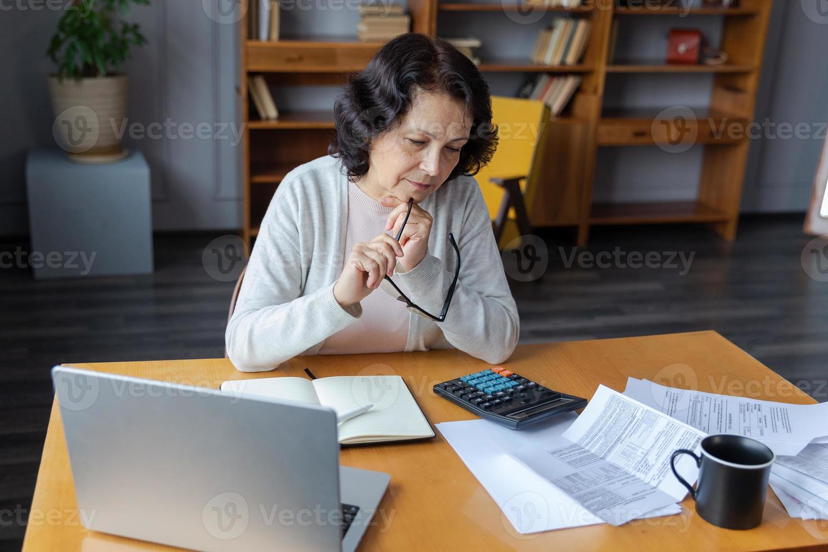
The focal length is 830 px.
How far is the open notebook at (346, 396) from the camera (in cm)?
130.9
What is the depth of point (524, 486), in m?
1.142
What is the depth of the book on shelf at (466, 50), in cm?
411.3
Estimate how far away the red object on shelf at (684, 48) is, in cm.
452.7
